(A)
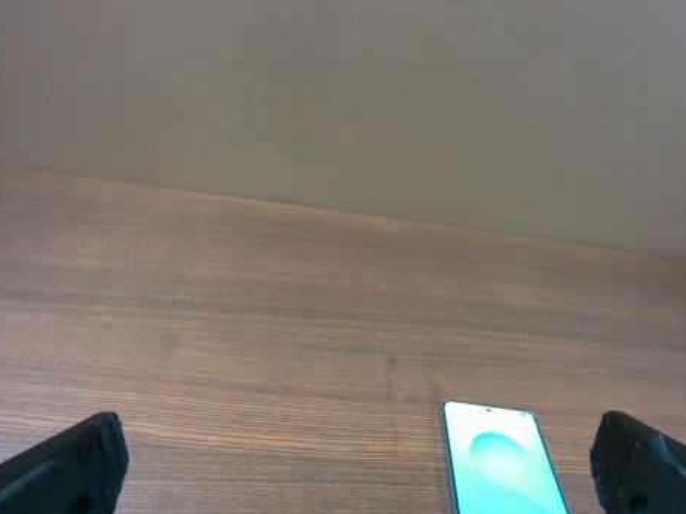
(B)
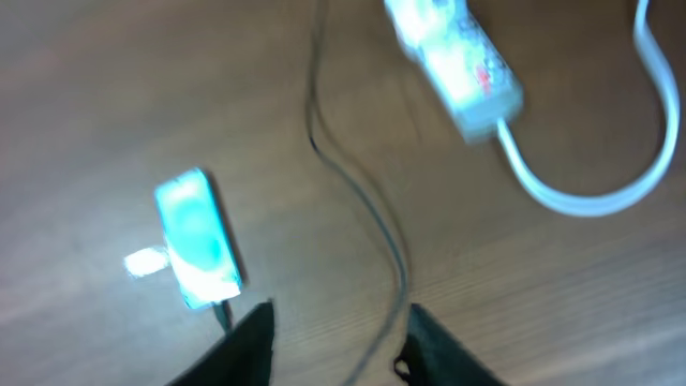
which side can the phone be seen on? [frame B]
left
